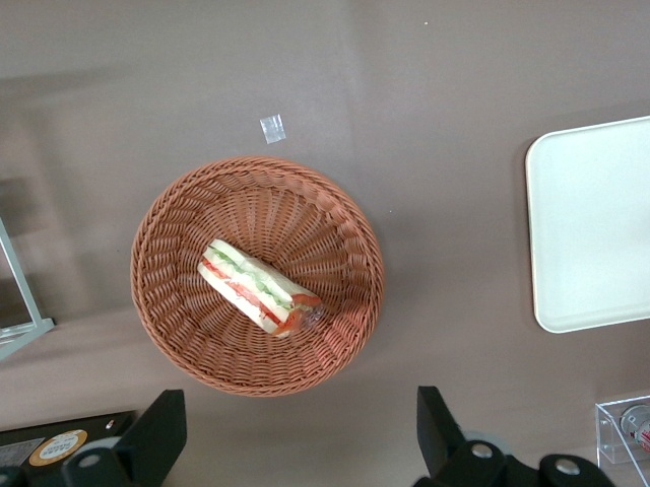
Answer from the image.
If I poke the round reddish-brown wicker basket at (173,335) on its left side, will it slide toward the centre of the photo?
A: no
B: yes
B
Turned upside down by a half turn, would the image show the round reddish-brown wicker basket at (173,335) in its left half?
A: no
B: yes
A
